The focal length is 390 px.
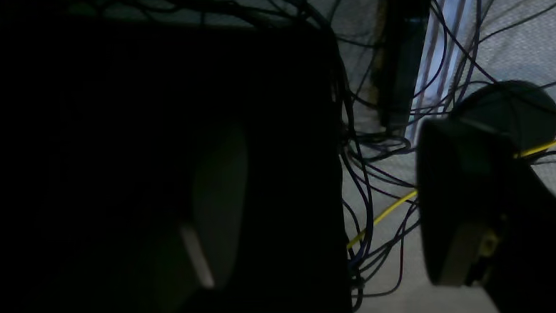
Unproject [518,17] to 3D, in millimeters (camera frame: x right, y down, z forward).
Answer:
(341, -199, 509)

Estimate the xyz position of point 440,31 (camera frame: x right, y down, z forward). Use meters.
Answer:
(0.231, -0.179, 0.530)

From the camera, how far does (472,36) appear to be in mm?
528

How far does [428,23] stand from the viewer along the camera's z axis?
0.53m

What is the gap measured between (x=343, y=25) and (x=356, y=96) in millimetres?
113

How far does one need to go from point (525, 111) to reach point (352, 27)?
0.30 metres

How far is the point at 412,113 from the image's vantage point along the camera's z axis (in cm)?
60.2

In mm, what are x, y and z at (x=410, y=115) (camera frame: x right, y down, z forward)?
(214, -67, 605)

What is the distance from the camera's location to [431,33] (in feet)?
1.75

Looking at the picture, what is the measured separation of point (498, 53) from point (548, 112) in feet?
0.44

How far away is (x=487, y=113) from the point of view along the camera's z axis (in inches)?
22.71

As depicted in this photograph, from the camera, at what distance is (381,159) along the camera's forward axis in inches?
26.46

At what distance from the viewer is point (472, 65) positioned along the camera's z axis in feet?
1.79

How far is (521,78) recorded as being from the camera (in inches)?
21.58

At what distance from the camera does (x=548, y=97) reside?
550mm
